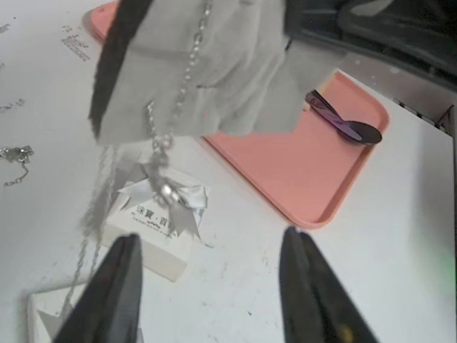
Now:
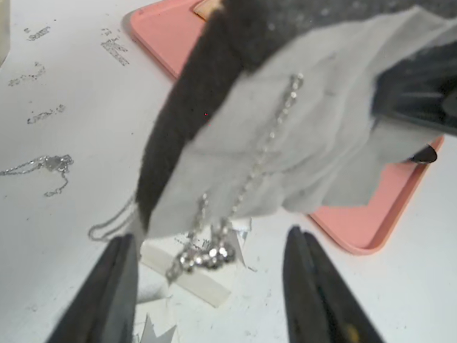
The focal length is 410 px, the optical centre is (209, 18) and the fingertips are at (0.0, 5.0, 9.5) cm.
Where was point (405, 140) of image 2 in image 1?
[316, 61]
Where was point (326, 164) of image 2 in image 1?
[251, 78]
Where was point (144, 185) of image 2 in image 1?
[96, 100]
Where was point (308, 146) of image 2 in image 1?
[232, 53]
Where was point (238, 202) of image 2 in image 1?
[178, 111]
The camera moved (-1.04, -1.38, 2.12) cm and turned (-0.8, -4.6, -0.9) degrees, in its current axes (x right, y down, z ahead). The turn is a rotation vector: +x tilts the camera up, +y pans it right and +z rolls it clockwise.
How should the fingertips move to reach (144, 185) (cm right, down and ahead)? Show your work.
In image 1: (96, 100)
Lens distortion: small
With the camera's turn undone = (96, 100) rotated by (0.8, 4.6, 0.9) degrees = (130, 91)
Parallax in y = 91 - 185 = -94 px
Pixels from centre = 91 - 18 = 73 px
Depth = (focal length * move down - pixels from centre * move ahead) / parallax = (410 * (-1.38) - 73 * 2.12) / (-94) = (-565.8 - 154.76) / (-94) = -720.56 / (-94) = 7.7 cm
Right of the camera ≈ -1.2 cm
Down from the camera ≈ 2.9 cm
Offset = (right, down, depth) - fingertips = (-1.2, 2.9, 7.7) - (0.0, 5.0, 9.5) = (-1.2, -2.1, -1.8) cm
Between the fingers? no
